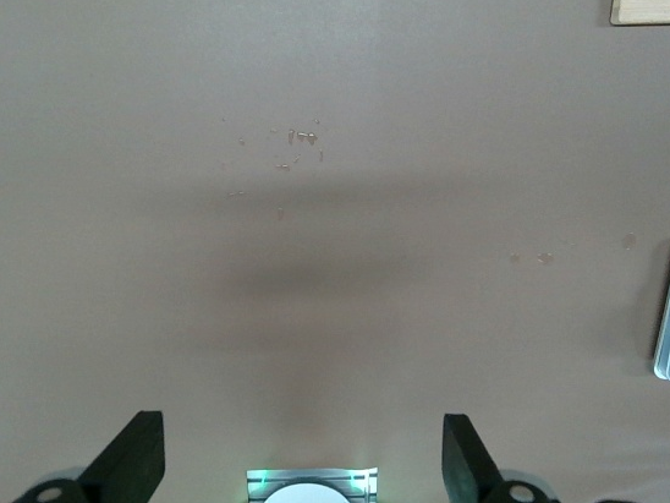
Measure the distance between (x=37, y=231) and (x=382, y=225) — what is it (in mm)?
420

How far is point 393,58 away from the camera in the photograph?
51.6cm

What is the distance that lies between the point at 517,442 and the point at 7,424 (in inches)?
28.82

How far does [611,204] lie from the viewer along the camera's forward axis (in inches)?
22.81

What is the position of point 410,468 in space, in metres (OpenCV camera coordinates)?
(0.112, 0.324, 0.710)

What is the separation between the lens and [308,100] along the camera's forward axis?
529 mm

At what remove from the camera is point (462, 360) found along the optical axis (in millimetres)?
649

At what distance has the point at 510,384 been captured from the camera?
664mm

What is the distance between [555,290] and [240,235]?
412 mm

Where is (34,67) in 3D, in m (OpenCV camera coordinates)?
(-0.327, -0.200, 0.509)

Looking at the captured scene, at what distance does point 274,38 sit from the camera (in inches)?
19.92

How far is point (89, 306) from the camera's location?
1.990ft

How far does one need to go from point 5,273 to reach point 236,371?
315 millimetres

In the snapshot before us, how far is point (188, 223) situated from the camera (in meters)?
0.57

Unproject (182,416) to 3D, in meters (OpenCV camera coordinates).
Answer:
(-0.215, 0.233, 0.668)

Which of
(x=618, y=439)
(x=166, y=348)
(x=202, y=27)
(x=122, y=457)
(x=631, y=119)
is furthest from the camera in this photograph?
(x=618, y=439)

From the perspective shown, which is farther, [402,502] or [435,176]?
[402,502]

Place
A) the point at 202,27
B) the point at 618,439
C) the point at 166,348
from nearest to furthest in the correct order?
the point at 202,27
the point at 166,348
the point at 618,439

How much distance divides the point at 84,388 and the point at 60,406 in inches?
1.93

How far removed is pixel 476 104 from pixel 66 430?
699 millimetres

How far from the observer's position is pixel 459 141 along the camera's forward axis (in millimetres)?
548

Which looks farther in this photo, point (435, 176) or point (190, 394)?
point (190, 394)

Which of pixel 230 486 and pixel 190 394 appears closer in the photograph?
pixel 190 394
